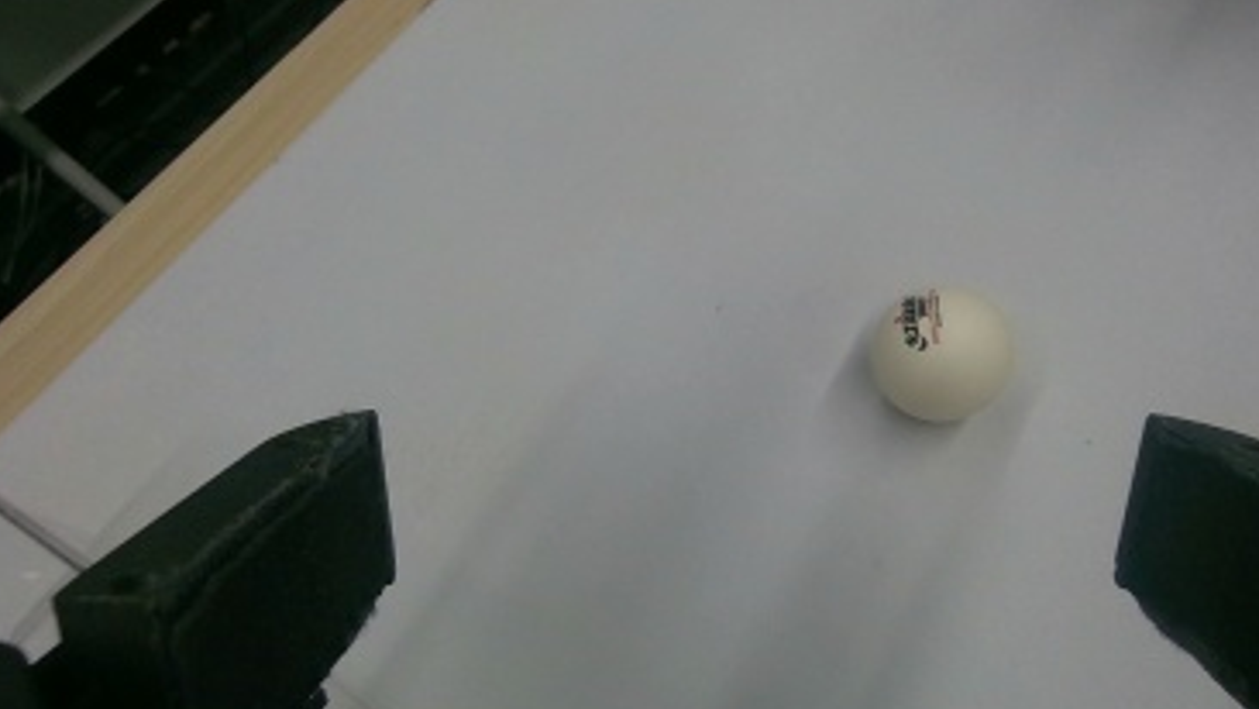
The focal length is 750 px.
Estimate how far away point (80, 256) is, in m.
0.392
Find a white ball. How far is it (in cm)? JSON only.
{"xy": [944, 339], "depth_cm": 20.8}
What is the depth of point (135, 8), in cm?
143.6
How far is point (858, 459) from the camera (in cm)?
23.8
